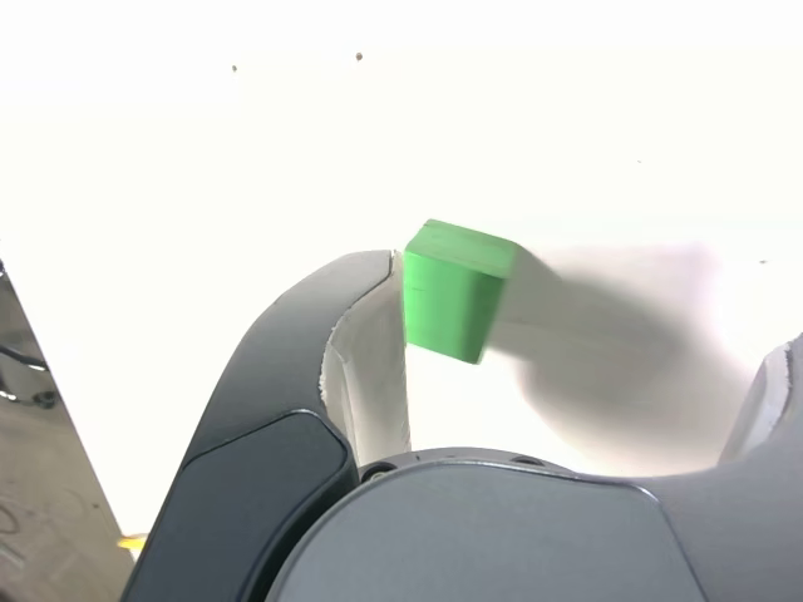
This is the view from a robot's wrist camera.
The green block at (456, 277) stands 0.03 m high.
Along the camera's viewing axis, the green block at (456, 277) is 0.18 m out.
